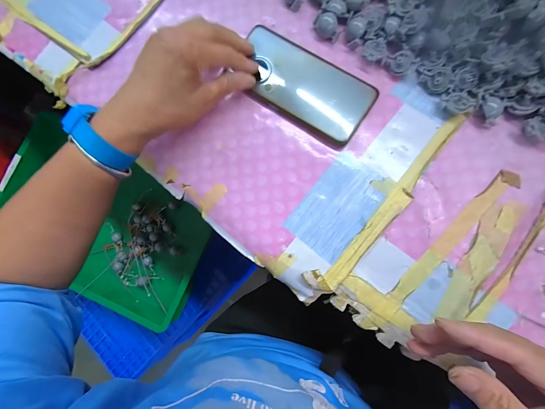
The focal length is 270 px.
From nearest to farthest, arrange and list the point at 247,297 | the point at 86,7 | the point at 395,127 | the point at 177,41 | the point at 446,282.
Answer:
1. the point at 177,41
2. the point at 446,282
3. the point at 395,127
4. the point at 86,7
5. the point at 247,297

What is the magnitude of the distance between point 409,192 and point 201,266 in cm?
58.4

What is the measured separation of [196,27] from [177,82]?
0.06 m

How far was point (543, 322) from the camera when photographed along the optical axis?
261mm

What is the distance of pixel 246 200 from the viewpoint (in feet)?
0.98

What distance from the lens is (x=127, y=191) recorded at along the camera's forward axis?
698 millimetres

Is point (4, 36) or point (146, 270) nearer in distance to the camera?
point (4, 36)

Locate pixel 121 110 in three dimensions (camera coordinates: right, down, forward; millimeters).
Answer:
(-137, -85, 241)

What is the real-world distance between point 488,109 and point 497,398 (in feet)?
0.83

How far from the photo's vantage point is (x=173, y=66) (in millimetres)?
231

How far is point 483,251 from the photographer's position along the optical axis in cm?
26.7

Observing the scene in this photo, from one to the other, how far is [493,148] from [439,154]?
5.3cm

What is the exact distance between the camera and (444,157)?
0.935ft

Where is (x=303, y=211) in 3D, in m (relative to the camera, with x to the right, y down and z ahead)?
(0.034, 0.008, 0.293)

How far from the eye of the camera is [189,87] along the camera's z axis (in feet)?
0.80

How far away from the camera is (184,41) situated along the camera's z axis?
22.7 centimetres

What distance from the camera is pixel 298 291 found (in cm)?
29.1

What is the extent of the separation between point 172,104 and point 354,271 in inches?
9.50

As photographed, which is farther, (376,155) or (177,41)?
(376,155)

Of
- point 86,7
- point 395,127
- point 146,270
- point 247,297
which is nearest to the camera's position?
point 395,127

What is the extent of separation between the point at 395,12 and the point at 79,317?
1.545 ft

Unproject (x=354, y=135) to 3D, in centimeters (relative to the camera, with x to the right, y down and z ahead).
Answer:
(9.1, -7.6, 29.6)

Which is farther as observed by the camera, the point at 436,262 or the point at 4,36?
the point at 4,36
